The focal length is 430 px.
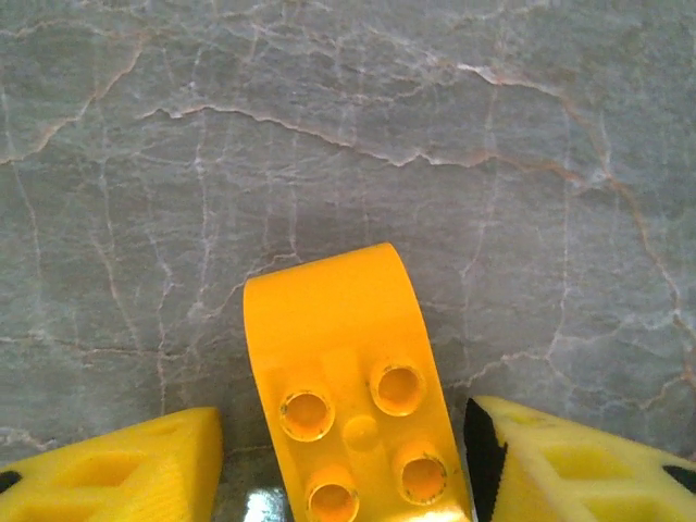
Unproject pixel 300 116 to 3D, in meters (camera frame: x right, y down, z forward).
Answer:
(-0.009, -0.032, 0.093)

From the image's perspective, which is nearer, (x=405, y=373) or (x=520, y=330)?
(x=405, y=373)

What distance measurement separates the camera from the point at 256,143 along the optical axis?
93mm

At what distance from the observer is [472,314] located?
96 mm

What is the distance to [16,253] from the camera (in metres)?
0.092

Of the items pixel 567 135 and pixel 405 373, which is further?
pixel 567 135

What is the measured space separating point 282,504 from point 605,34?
5.03 inches

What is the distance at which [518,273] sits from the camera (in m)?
0.096

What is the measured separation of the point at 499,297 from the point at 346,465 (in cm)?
4.9

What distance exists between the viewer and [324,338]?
75mm

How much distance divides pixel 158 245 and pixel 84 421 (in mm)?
42

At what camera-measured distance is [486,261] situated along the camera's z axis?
0.313ft

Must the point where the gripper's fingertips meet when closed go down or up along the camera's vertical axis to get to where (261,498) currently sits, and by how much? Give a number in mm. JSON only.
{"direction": "down", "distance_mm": 18}

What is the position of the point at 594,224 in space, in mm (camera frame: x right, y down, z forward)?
(57, -8, 96)

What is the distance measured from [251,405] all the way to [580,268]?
80 millimetres

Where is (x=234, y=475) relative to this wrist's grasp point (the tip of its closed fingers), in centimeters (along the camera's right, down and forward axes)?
(-2.5, 1.3, 0.1)

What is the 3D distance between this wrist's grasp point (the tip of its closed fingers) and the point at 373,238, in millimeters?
40

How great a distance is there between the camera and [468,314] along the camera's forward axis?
3.76 inches

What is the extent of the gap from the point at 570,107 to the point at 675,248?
0.040 metres

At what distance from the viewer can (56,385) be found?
0.093 m

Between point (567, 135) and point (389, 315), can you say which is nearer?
point (389, 315)

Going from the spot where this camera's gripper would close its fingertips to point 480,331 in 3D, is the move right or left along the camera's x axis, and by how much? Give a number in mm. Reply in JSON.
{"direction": "right", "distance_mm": 30}

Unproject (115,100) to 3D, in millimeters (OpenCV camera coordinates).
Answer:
(-49, -35, 91)

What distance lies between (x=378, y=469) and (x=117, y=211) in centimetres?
7.5

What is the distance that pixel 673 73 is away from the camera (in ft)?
0.314
